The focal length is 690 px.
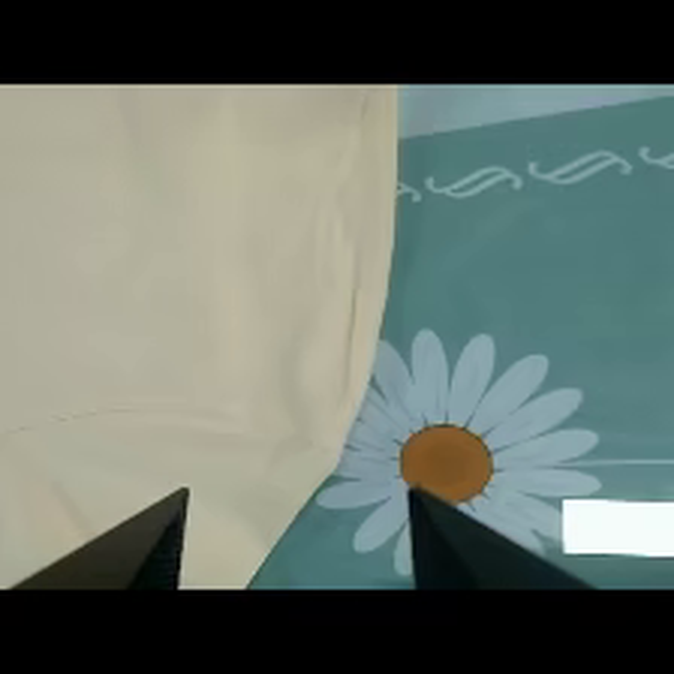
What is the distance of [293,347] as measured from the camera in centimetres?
28.5

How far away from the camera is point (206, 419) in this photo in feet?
1.00

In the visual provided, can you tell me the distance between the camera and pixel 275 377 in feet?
0.96

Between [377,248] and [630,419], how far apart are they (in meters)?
0.12

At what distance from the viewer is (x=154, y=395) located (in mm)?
307

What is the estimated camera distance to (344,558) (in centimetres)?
32.4

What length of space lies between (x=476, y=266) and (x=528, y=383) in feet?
0.17

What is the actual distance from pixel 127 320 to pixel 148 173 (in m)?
0.06

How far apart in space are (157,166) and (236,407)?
0.10m

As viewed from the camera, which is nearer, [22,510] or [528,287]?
[528,287]

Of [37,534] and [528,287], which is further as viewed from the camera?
[37,534]

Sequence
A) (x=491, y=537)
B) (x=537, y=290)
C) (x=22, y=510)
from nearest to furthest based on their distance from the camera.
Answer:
(x=491, y=537)
(x=537, y=290)
(x=22, y=510)

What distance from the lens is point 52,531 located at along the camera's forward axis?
13.79 inches

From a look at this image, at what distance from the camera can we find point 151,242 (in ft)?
0.92

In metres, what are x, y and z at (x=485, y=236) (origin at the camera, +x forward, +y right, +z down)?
(0.253, 0.071, -0.051)

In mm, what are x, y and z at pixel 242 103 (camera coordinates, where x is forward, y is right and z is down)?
(255, -19, -100)

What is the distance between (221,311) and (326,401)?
0.191 ft

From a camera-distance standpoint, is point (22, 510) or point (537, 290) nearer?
point (537, 290)

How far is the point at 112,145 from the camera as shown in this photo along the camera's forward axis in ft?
0.89

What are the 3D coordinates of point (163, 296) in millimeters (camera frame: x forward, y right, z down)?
(289, -54, -33)

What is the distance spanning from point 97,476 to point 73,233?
0.12 meters

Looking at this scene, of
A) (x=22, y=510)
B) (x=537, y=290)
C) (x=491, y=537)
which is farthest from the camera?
(x=22, y=510)

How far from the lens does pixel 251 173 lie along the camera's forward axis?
0.864ft
